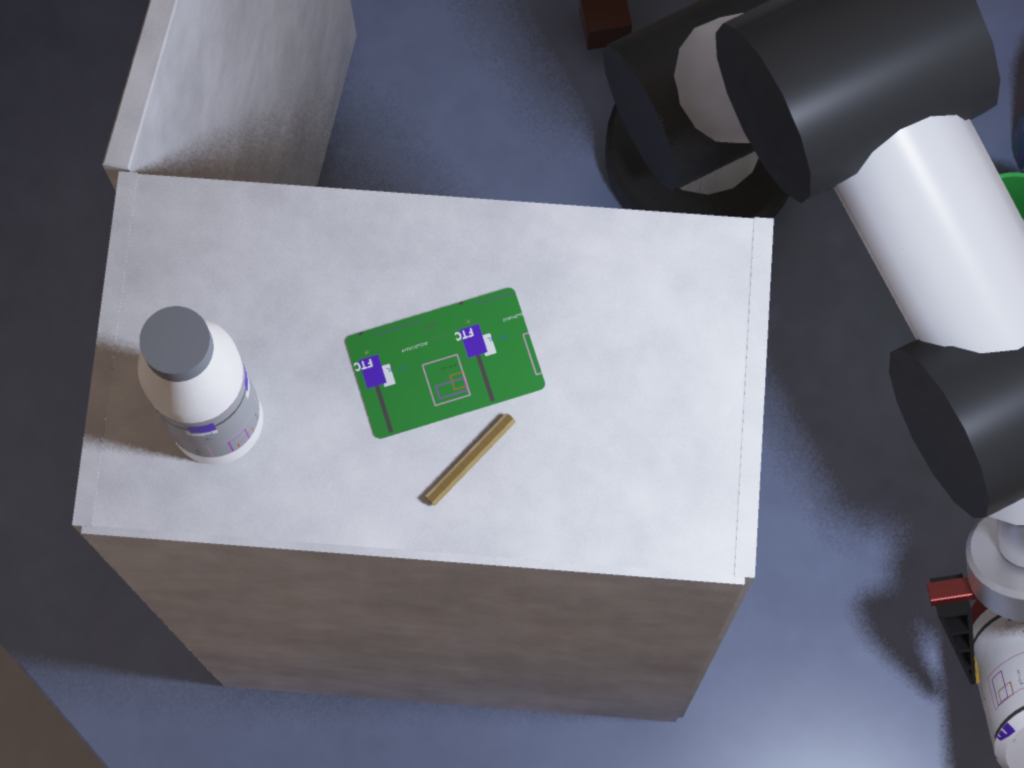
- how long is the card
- The estimated length of the card is 8.6 centimetres.
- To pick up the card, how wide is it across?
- Edge to edge, the card spans 5.3 centimetres.
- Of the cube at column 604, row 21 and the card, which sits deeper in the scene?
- Measured from the camera, the farther of the cube at column 604, row 21 and the card is the cube.
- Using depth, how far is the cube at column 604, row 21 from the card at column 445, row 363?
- A straight line from the cube at column 604, row 21 to the card at column 445, row 363 would be 64.9 centimetres long.
